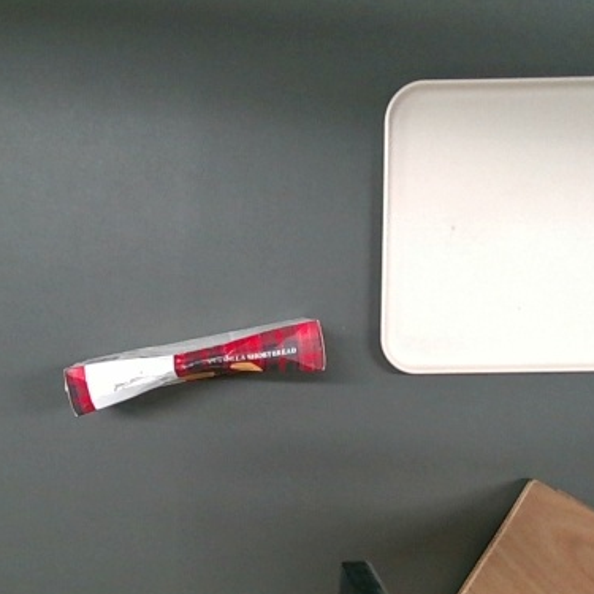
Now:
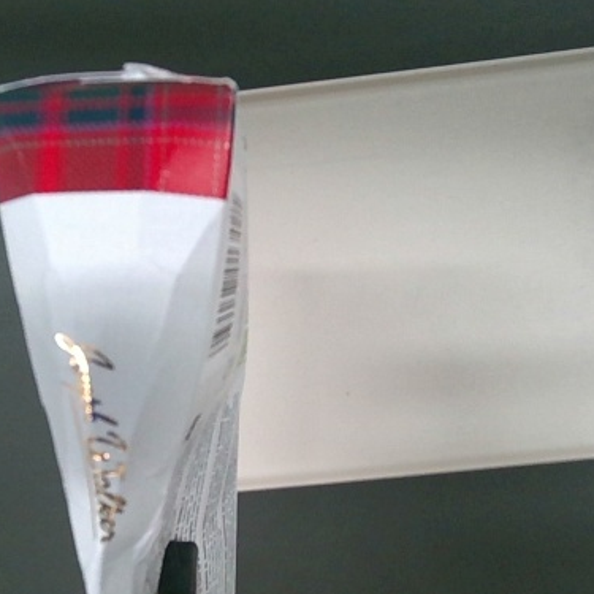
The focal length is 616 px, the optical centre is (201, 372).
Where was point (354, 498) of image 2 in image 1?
[514, 388]
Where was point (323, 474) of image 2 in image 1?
[495, 367]
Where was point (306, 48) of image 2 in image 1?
[523, 54]
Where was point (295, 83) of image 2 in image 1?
[512, 78]
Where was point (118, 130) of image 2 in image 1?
out of view
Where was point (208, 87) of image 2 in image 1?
moved
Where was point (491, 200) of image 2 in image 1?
out of view
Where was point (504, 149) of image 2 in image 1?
out of view
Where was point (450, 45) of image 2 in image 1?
out of view
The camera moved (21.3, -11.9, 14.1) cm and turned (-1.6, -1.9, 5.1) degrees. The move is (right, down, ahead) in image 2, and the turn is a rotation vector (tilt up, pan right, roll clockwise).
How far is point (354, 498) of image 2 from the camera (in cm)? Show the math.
In image 1: (514, 388)
Lens distortion: small
Without the rotation = (514, 388) rotated by (1.6, 1.9, -5.1) degrees = (540, 342)
Disparity in x = 540 - 354 = 186 px
Pixels from centre = 540 - 201 = 339 px
Depth = (focal length · move right - pixels from centre · move ahead) / disparity = (616 · 21.3 - 339 · 14.1) / 186 = (13120.8 - 4779.9) / 186 = 8340.9 / 186 = 44.8 cm
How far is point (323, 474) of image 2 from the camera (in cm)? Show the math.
In image 1: (495, 367)
Lens distortion: small
Without the rotation = (495, 367) rotated by (1.6, 1.9, -5.1) degrees = (518, 322)
Disparity in x = 518 - 323 = 195 px
Pixels from centre = 518 - 201 = 317 px
Depth = (focal length · move right - pixels from centre · move ahead) / disparity = (616 · 21.3 - 317 · 14.1) / 195 = (13120.8 - 4469.7) / 195 = 8651.1 / 195 = 44.4 cm
